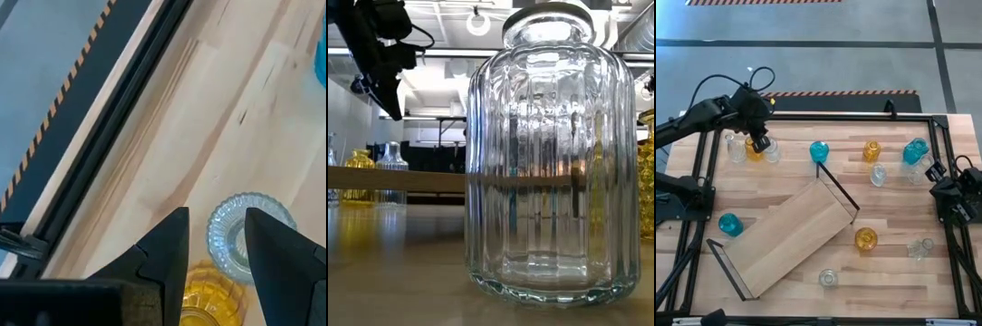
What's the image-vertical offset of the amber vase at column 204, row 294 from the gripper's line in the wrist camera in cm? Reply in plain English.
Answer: The end-effector-frame vertical offset from the gripper line to the amber vase at column 204, row 294 comes out to 8.0 cm down.
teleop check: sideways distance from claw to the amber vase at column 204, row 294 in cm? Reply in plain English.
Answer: The left/right displacement of the amber vase at column 204, row 294 relative to the tool tip is 0.4 cm to the left.
